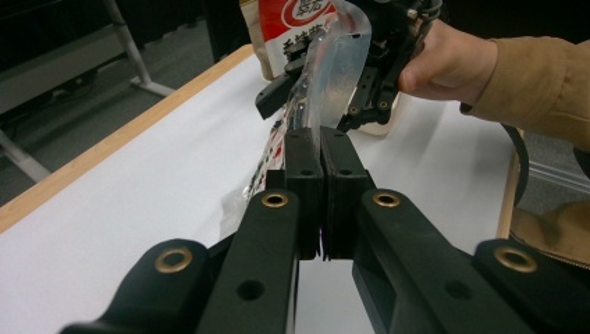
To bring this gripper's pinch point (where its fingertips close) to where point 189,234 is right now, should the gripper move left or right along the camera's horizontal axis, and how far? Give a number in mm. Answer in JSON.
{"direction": "left", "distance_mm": 125}

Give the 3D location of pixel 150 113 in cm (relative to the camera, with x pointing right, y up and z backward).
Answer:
(-26.4, 9.9, -55.1)

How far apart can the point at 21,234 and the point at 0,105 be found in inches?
55.98

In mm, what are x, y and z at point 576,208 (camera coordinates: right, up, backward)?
(332, -48, -354)

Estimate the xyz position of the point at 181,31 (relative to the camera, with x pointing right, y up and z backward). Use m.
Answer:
(-0.949, 1.138, -2.511)

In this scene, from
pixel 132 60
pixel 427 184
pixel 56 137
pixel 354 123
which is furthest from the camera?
pixel 132 60

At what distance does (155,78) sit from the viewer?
1971mm

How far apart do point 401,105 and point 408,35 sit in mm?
221

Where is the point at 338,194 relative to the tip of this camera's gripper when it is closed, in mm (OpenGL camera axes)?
(8, -12, 22)

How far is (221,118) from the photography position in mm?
500

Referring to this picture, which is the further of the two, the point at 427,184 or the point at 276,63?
the point at 276,63

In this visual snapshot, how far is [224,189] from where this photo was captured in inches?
15.38

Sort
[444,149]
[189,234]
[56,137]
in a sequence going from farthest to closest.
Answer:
[56,137] → [444,149] → [189,234]

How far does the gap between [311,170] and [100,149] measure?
1.669ft

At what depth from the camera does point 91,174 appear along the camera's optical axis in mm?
427

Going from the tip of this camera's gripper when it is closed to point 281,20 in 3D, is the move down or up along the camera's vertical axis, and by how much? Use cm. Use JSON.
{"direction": "up", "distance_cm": 19.7}

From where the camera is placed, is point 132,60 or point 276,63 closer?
point 276,63

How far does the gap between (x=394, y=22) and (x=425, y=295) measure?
0.743 feet

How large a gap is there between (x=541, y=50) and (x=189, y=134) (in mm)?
445

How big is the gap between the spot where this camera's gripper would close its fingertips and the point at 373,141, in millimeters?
350

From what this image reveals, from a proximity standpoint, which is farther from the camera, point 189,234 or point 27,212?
point 27,212

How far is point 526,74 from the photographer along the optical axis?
0.903 feet

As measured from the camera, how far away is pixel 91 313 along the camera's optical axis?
0.291 m

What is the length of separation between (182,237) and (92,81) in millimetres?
2093

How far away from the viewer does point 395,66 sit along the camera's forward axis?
235mm

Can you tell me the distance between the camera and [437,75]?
26.2 cm

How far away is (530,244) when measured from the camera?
342 millimetres
